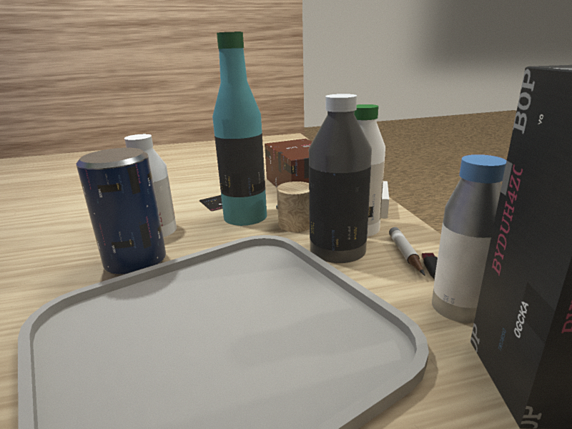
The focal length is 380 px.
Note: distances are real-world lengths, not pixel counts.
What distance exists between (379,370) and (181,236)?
30.1 cm

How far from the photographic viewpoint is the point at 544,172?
0.199 m

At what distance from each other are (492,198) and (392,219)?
0.230 metres

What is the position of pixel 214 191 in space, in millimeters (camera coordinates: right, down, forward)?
(-118, -37, 627)

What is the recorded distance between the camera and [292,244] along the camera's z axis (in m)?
0.423

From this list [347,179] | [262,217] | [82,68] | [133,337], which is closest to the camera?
[133,337]

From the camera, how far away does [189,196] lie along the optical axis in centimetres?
60.9

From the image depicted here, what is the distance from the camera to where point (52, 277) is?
401 mm

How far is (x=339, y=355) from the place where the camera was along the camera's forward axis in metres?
0.282

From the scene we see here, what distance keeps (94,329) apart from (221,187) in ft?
0.771

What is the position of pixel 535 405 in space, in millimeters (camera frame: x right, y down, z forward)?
(143, 110, 219)

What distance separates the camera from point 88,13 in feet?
2.686

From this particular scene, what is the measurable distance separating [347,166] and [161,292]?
21.4 centimetres

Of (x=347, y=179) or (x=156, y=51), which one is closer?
(x=347, y=179)

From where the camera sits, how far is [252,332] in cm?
30.8

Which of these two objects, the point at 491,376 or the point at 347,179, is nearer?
the point at 491,376

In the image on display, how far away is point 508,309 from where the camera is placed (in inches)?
9.33

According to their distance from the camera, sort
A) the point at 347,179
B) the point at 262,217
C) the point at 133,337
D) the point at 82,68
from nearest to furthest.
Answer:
1. the point at 133,337
2. the point at 347,179
3. the point at 262,217
4. the point at 82,68

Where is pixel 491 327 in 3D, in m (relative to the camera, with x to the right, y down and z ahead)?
(0.140, 0.077, 0.259)

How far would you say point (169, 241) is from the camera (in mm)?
469

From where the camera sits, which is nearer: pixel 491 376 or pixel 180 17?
pixel 491 376

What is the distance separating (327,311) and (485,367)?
0.124 m

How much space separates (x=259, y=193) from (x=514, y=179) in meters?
0.318
